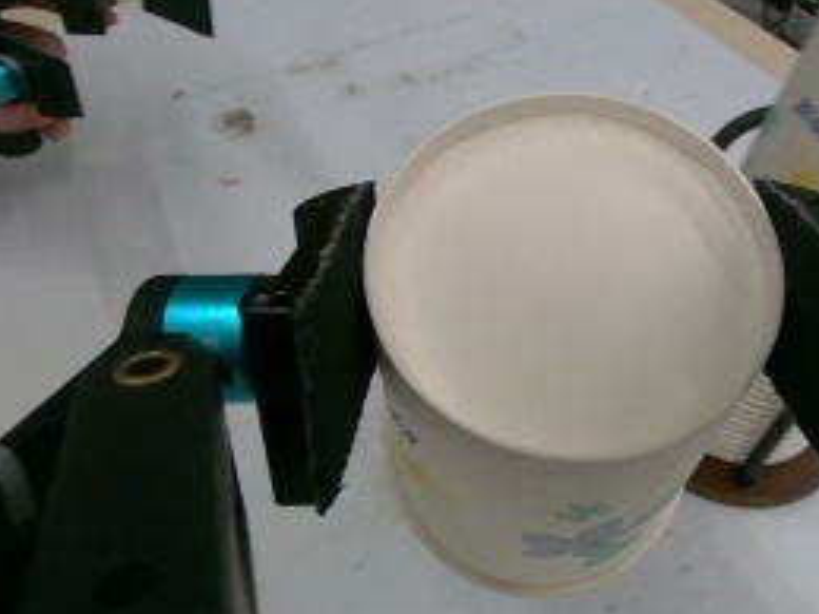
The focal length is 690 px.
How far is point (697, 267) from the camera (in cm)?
9.3
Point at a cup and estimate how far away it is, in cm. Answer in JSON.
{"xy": [558, 273], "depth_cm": 9.2}
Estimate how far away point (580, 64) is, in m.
0.48
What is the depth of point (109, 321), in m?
0.33
